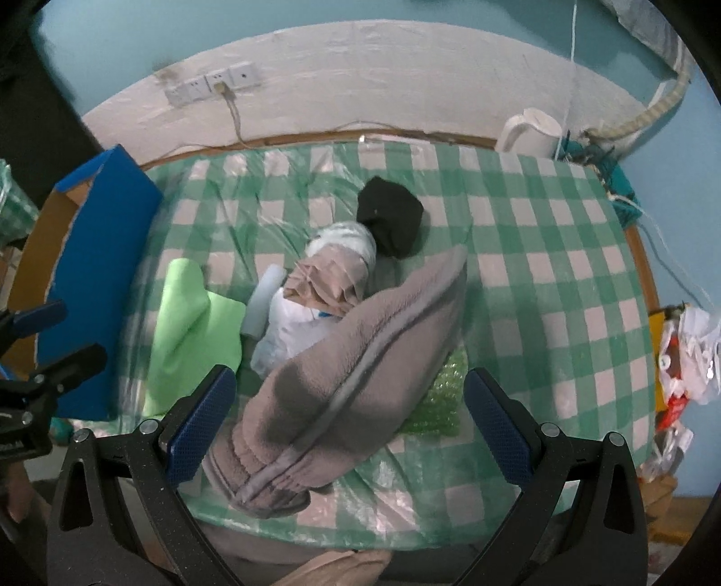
Checking the light green cloth seen at (189, 334) against the grey fleece garment seen at (343, 374), the farther from the camera turns out to be the light green cloth.
In this image, the depth of the white kettle seen at (532, 131) is roughly 50.1 centimeters.
Seen from the camera, of point (233, 212) and point (167, 302) the further one is point (233, 212).
The actual distance between the light green cloth seen at (189, 334) and the white kettle seen at (532, 131) is close to 80.4 centimeters.
Point (260, 372) is at a depth of 20.3 centimeters.
Point (111, 338) sits deeper in the scene than point (493, 396), by 14.9 centimeters.
Point (496, 115) lies at roughly 64.9 centimeters from the camera.
